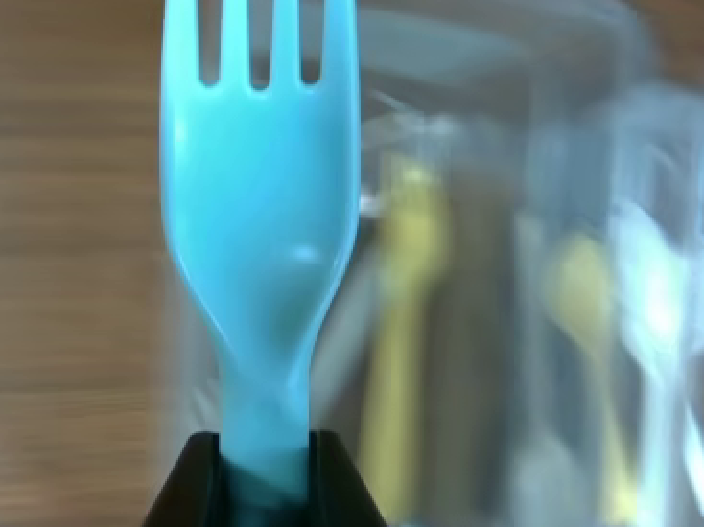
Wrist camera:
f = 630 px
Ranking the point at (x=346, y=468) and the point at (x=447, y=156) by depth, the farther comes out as the point at (x=447, y=156).
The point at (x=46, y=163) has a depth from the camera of 8.4 in.
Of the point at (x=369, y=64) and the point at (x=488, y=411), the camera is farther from the point at (x=488, y=411).
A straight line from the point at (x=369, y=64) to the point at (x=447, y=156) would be 2.2 in long.
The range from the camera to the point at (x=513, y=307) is 12.2 in.
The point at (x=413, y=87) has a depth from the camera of 10.8 in.
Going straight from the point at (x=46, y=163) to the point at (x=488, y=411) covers 8.9 in.
